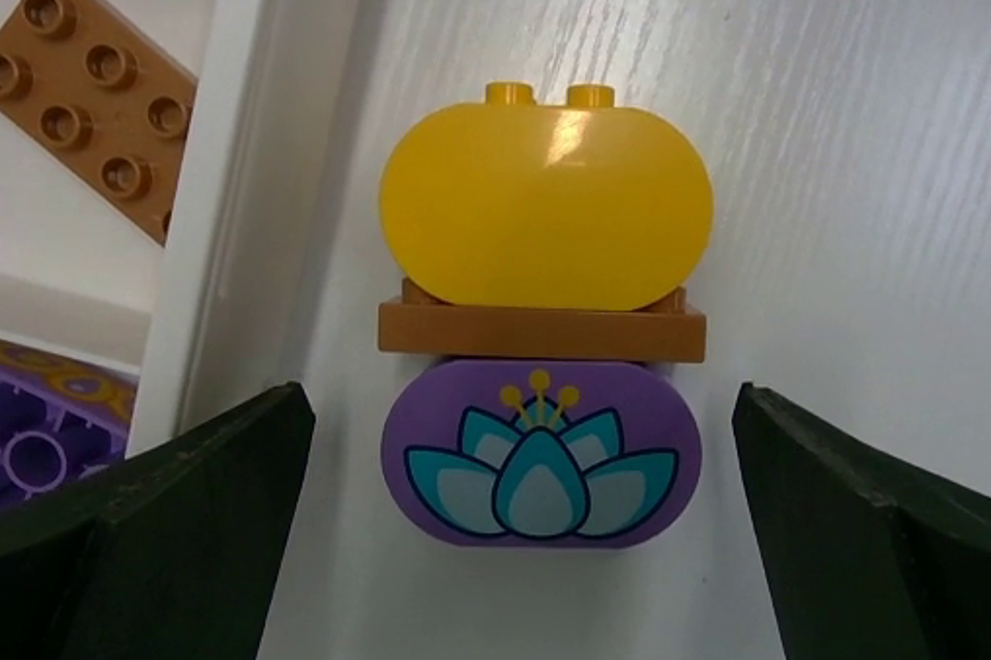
Of the thin brown plate seen at (541, 329) and the white tray seen at (283, 98), the object located farther from the end-effector's fingertips is the white tray.
Left/right direction to push the blue flower to the white tray seen at (283, 98): left.
The rounded yellow brick seen at (547, 202) is the target; the vertical direction the thin brown plate seen at (541, 329) needs to travel in the image is up.
If the white tray seen at (283, 98) were picked up and set down at the rounded yellow brick seen at (547, 202), it would have traveled across the image to the right.
The way the rounded yellow brick seen at (547, 202) must go, vertically in the frame, to land at the blue flower is down.
